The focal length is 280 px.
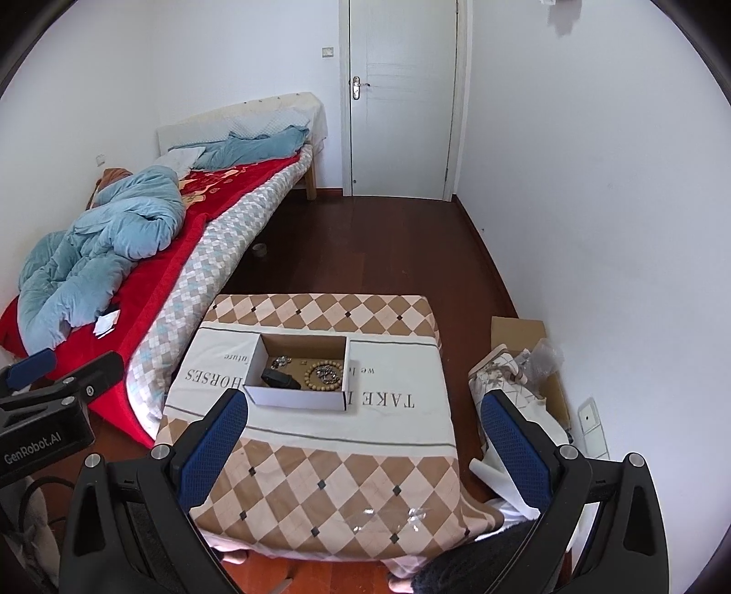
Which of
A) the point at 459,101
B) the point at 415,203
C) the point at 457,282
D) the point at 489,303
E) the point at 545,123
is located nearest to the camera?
the point at 545,123

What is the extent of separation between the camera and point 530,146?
942mm

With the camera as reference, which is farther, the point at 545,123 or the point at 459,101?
the point at 459,101

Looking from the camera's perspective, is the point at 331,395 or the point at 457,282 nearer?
the point at 331,395

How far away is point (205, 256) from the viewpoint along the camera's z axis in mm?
832

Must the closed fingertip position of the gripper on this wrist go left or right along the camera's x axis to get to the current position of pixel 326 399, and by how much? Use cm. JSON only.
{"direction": "left", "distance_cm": 6.2}

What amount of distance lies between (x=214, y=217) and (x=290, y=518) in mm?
1073

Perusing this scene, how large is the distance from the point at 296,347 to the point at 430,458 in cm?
33.2

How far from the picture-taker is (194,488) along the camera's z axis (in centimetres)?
6.3

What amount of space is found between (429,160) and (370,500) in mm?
2319

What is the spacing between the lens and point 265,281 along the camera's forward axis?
1486 millimetres

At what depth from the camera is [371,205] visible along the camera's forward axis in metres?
2.187

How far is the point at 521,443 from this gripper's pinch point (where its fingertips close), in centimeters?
7.5

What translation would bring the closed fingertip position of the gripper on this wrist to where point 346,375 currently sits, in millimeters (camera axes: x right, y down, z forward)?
(-30, 72, 334)

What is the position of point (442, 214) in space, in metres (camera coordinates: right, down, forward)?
(0.633, -0.771, 2.099)

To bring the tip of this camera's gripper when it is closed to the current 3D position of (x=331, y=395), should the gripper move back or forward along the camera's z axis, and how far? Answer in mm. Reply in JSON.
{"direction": "forward", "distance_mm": 323}

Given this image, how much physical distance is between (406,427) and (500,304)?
1.132 metres

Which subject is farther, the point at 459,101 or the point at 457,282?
the point at 459,101

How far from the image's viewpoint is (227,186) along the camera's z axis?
4.278ft

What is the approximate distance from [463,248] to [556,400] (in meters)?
1.208

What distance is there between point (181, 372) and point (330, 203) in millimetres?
1980

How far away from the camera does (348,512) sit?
358mm

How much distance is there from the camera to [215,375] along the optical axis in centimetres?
53.6

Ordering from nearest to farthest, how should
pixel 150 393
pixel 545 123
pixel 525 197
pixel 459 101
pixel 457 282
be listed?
pixel 150 393 < pixel 545 123 < pixel 525 197 < pixel 457 282 < pixel 459 101

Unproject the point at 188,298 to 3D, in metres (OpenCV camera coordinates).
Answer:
(-0.505, -0.035, 0.707)

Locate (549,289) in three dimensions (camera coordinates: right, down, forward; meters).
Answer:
(0.713, -0.083, 0.908)

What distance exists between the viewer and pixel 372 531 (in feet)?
1.098
